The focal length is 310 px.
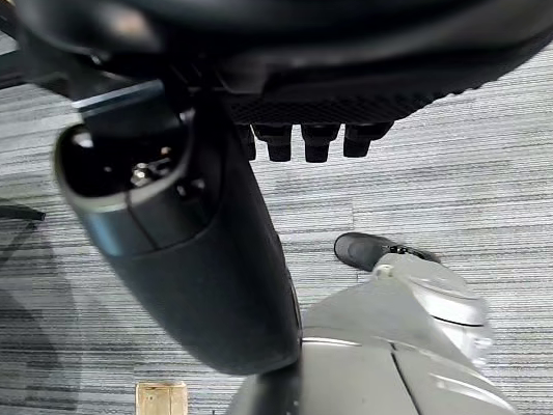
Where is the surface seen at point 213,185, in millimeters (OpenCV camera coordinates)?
(-10, -4, 53)

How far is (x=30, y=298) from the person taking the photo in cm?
78.2

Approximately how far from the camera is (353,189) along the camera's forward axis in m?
0.631

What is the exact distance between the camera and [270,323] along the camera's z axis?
0.072 meters

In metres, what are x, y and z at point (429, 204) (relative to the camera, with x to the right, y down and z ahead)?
(0.296, -0.005, 0.590)

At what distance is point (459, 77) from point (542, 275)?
663mm

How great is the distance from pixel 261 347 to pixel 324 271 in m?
0.566

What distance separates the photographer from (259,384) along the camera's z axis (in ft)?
0.300

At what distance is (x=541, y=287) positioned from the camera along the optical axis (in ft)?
1.732

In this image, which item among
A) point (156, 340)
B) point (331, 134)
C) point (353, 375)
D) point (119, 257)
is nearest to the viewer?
point (119, 257)

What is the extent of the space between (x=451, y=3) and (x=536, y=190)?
0.678m

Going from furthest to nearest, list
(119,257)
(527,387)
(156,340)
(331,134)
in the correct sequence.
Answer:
(156,340) → (527,387) → (331,134) → (119,257)

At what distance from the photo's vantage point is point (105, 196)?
0.050m

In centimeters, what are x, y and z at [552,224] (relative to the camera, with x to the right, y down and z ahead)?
(49.9, 3.1, 53.5)

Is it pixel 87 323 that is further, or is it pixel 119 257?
pixel 87 323

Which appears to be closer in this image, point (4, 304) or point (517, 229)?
point (517, 229)

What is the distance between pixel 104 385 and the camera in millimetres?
704

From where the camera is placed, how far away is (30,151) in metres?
0.849

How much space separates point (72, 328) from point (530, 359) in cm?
94.7

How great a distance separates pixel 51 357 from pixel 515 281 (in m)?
0.994

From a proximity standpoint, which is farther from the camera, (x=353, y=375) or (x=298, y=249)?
(x=298, y=249)

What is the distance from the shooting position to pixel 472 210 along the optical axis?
569mm

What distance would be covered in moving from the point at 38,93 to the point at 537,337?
124.4cm
